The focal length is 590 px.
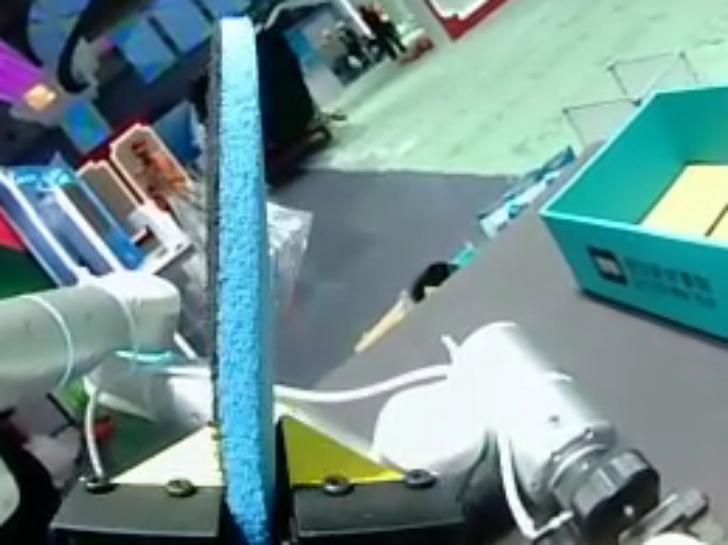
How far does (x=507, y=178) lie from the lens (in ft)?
12.07

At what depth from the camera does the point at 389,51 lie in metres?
7.82

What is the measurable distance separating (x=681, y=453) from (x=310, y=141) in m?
7.50

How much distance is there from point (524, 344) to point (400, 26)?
801.0 centimetres

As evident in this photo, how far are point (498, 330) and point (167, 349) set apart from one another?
0.39 meters

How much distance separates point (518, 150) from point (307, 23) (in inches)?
194.71

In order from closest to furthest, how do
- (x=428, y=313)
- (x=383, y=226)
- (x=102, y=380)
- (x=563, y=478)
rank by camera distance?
(x=563, y=478) < (x=102, y=380) < (x=428, y=313) < (x=383, y=226)

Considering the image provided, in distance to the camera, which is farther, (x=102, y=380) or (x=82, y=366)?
(x=102, y=380)

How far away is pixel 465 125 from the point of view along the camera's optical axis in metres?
4.98

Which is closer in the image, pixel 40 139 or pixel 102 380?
pixel 102 380

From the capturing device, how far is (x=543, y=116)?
12.987 feet

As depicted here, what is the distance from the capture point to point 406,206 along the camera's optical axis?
4464 mm

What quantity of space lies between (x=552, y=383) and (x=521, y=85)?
471.3 centimetres

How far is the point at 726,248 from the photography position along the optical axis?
47.7cm

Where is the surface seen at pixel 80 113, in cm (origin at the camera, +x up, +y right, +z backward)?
(212.2, -380.0, -718.4)

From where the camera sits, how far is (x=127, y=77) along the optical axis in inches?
287.96

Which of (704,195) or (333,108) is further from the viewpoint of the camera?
(333,108)

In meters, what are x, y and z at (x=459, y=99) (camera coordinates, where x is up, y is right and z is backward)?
(1.688, 0.986, -5.727)

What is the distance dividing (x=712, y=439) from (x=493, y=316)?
0.48 metres

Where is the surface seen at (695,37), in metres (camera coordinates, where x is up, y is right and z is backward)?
(1.398, 2.207, -3.206)

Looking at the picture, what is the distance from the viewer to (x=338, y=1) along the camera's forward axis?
755.2 cm

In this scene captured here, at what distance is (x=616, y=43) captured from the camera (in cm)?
405.4

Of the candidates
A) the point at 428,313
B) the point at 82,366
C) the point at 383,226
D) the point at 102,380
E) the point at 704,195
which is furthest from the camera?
the point at 383,226
